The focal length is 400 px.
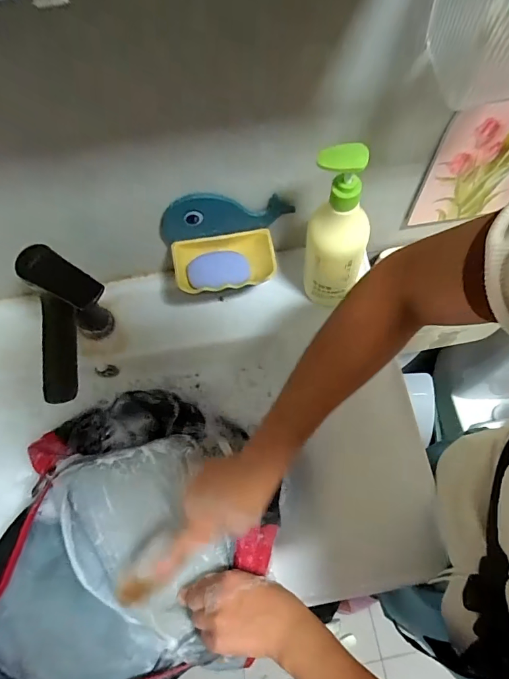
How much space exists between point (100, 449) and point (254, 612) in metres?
0.33

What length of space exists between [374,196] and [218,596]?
51.5 cm

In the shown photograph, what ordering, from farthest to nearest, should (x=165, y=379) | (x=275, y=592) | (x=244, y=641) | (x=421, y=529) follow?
(x=165, y=379)
(x=421, y=529)
(x=275, y=592)
(x=244, y=641)

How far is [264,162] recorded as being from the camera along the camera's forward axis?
489 millimetres

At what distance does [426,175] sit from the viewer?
54.0cm

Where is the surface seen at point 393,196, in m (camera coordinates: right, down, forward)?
(0.185, -0.173, 0.570)

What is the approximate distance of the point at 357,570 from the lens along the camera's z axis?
0.42 m

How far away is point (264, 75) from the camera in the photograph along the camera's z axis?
399 mm

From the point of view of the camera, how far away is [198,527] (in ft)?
1.22

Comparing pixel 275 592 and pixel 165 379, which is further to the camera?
pixel 165 379

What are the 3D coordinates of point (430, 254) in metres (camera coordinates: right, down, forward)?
(0.145, -0.062, 0.343)

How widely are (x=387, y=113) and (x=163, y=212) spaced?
0.886 feet

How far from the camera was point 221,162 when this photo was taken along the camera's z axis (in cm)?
48.4

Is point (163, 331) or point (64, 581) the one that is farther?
point (163, 331)

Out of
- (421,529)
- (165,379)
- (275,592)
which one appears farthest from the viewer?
(165,379)

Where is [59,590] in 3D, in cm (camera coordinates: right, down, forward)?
(-23.6, 30.9, 43.5)

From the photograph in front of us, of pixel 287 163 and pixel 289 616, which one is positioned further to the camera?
pixel 287 163

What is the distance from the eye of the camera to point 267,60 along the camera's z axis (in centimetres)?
38.5

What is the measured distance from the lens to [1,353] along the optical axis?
1.925ft

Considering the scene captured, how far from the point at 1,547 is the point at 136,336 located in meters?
0.32

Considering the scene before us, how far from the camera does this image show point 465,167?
535 millimetres

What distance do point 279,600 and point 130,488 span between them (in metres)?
0.23

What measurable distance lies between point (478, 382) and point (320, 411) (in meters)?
0.74
